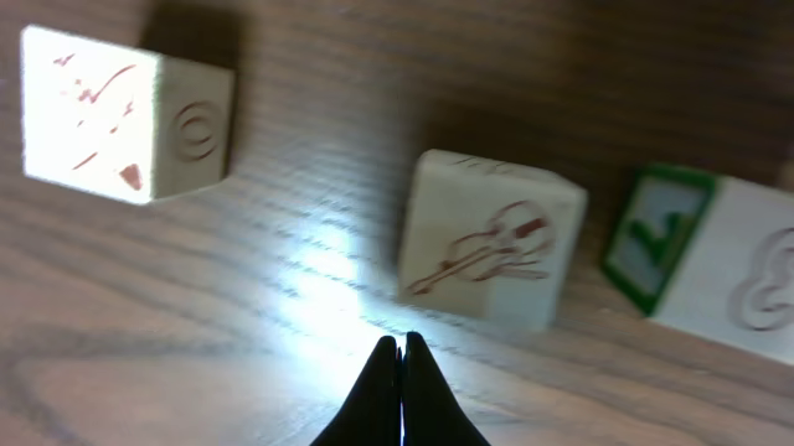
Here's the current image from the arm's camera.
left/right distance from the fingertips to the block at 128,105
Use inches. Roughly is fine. 2 inches left
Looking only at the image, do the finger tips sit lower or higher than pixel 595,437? higher
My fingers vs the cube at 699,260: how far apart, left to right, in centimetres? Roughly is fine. 6 centimetres right
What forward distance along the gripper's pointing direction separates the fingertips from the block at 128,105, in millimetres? 10 millimetres
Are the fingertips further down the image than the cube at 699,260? yes
